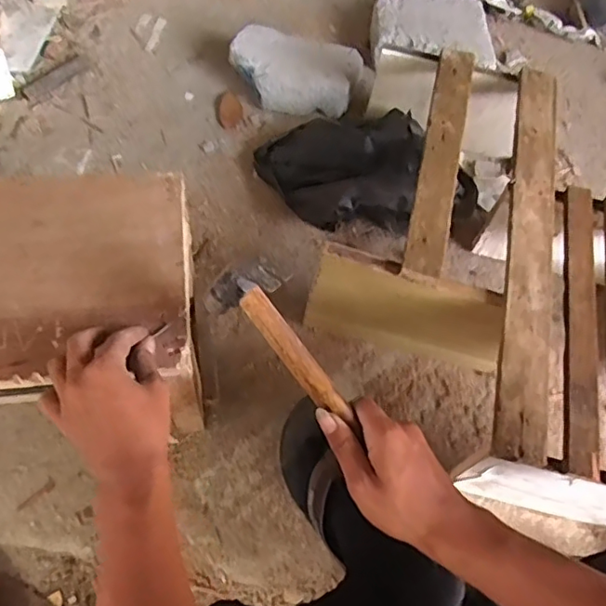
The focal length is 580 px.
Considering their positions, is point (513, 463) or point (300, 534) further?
point (300, 534)

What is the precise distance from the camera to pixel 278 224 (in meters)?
0.850

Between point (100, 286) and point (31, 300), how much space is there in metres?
0.062

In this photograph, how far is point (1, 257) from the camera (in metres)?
0.547

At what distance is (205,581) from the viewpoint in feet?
2.122

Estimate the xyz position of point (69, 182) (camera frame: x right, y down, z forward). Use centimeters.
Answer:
(-24.2, -12.4, 59.7)

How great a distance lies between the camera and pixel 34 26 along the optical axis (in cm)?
97.4

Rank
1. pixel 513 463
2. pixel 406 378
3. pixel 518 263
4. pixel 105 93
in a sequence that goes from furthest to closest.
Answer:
1. pixel 105 93
2. pixel 406 378
3. pixel 518 263
4. pixel 513 463

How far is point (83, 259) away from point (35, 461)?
26.8cm

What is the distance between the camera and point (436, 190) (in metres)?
0.686

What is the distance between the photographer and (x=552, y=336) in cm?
61.6

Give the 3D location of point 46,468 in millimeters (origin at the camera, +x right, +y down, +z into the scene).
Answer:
(-294, 190, 662)

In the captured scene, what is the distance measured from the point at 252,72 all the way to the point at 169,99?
146mm

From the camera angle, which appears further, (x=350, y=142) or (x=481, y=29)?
(x=481, y=29)

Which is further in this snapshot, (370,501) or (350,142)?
(350,142)

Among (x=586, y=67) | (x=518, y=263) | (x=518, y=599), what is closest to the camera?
(x=518, y=599)

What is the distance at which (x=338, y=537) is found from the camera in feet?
1.992

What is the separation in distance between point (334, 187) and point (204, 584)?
0.512 metres

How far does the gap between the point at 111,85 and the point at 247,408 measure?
1.942 ft

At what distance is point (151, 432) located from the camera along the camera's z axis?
430 millimetres

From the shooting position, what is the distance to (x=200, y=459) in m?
0.687

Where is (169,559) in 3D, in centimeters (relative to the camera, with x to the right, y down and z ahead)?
(-8.5, 16.3, 36.7)

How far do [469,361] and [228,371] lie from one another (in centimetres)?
31.9
